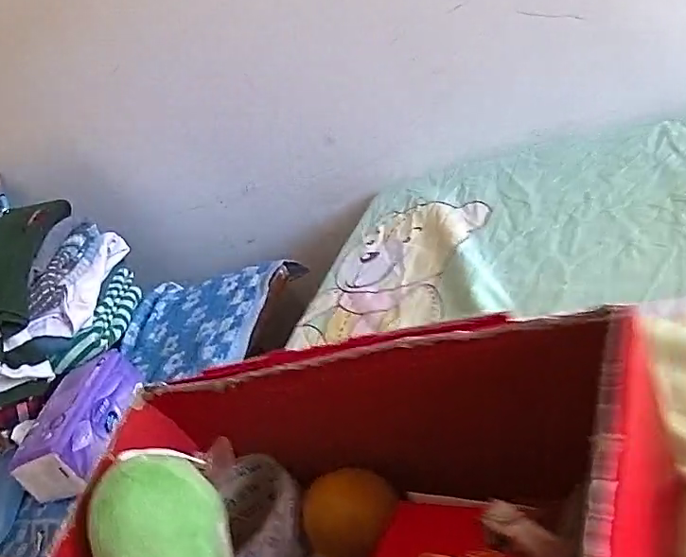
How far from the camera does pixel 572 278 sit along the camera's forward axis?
0.506 m

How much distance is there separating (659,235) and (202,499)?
14.73 inches

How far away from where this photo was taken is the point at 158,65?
795 millimetres

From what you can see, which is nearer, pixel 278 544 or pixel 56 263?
pixel 278 544

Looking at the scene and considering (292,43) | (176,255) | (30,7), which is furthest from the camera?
(176,255)

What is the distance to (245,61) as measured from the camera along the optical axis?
0.757 meters

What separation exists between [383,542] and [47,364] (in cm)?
60.9

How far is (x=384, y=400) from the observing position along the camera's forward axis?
1.141ft

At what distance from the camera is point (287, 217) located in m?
0.888

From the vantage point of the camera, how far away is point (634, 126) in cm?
63.0

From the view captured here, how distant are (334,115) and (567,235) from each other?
31.8cm

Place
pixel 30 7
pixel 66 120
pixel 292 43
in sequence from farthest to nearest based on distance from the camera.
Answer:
pixel 66 120
pixel 30 7
pixel 292 43

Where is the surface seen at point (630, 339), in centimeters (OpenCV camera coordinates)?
(10.8, 2.1, 25.2)

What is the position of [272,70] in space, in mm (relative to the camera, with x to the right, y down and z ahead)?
(-78, -229, 751)

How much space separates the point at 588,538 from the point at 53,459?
1.888 feet

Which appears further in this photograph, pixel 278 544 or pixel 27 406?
pixel 27 406

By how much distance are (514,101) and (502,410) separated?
1.433 feet

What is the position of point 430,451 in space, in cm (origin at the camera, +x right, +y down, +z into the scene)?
(4.6, 9.0, 35.9)

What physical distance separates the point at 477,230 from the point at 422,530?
34.6 centimetres

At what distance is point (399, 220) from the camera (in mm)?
711

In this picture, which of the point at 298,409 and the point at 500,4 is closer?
the point at 298,409

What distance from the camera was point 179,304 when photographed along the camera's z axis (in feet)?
2.924

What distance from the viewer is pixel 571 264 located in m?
0.521
